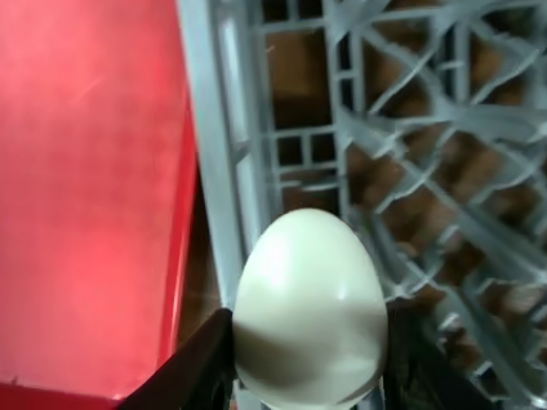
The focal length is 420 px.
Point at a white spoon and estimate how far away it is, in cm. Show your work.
Position in the image: (310, 311)
Endpoints: (235, 309), (385, 309)
Size in the image = 385 - 235 = 150 px
True size ≈ 3.3 cm
Depth = focal length × true size / size in the image = 420 × 3.3 / 150 = 9.2 cm
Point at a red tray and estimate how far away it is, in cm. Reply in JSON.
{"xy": [47, 139], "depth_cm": 23.0}
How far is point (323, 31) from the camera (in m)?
0.213
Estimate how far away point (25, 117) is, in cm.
22.7
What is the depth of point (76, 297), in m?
0.249
